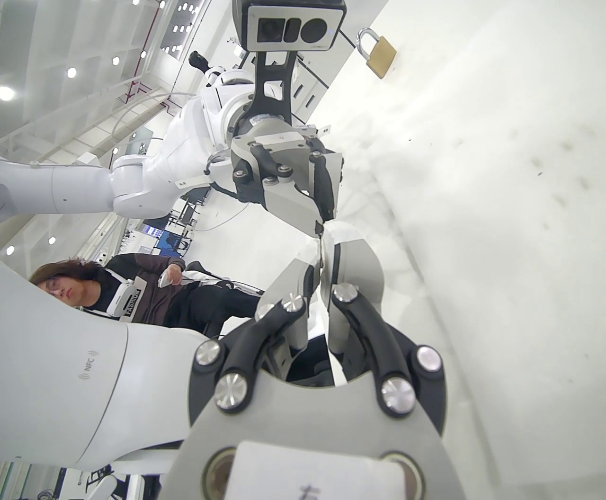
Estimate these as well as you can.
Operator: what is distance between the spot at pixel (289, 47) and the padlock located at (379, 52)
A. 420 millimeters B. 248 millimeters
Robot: B
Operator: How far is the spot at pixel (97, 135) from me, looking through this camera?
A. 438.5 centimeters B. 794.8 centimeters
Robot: A
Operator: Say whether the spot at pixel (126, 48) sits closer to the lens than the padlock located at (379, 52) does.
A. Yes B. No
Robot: B
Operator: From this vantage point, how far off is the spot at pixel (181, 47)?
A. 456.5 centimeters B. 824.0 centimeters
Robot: A
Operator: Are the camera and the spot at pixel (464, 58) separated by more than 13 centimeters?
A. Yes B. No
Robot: A
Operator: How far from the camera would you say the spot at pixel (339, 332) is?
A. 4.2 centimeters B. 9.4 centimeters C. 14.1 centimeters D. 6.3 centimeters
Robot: B
